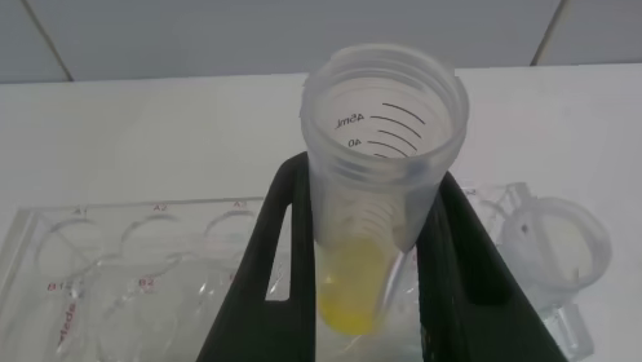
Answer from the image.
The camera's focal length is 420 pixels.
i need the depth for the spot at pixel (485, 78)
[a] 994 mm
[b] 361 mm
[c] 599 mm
b
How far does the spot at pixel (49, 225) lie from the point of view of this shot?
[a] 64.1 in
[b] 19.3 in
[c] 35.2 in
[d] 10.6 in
d
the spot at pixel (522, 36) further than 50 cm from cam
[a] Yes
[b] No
b
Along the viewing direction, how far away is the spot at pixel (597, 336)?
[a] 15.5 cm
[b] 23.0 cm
b
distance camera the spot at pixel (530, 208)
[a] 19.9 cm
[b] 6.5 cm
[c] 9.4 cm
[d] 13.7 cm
d
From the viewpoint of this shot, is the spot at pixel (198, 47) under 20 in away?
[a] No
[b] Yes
b
